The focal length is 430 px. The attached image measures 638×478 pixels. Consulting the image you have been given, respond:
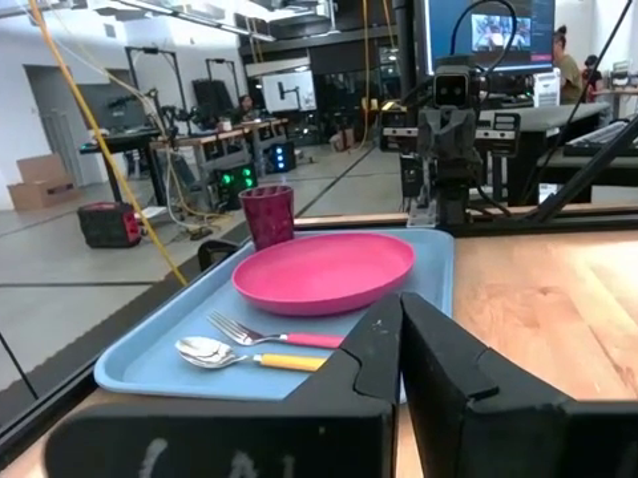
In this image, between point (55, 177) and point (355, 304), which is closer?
point (355, 304)

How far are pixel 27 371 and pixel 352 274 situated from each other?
229.3 cm

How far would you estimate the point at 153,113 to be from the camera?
4887 millimetres

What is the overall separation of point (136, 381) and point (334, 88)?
5912mm

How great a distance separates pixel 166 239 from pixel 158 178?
1.057 m

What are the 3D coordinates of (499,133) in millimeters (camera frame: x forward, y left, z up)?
(533, -232, 136)

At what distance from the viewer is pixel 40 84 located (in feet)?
20.010

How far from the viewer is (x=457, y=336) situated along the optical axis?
0.076 m

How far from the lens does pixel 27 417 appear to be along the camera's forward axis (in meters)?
0.400

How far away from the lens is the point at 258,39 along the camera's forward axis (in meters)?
5.912

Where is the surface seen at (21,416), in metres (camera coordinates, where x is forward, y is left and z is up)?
(0.404, 0.260, -0.157)

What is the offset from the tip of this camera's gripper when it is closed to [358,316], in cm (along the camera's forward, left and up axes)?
(40.0, -2.6, -7.2)

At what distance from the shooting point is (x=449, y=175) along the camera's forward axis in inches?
28.07

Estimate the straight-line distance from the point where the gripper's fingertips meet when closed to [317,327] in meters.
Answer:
0.402

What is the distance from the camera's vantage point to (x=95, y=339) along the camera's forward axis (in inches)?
98.55

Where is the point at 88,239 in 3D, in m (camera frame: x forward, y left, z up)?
(4.389, 2.213, -0.008)

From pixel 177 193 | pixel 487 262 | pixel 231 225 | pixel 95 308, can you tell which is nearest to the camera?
pixel 487 262

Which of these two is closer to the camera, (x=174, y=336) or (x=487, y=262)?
(x=174, y=336)

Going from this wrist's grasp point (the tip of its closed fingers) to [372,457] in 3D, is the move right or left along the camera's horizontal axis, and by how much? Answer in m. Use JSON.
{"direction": "left", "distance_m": 0.017}

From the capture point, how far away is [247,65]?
6157mm

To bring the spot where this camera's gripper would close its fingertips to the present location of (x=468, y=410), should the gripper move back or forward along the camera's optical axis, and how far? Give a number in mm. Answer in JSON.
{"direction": "back", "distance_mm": 52}

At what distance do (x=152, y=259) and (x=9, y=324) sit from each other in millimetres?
1116

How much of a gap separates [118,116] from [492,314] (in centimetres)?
516.2

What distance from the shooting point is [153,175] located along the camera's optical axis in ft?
16.461

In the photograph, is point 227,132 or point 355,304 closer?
point 355,304

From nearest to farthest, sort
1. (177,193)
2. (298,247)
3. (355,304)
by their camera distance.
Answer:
(355,304) < (298,247) < (177,193)

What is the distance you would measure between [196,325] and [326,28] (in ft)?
19.492
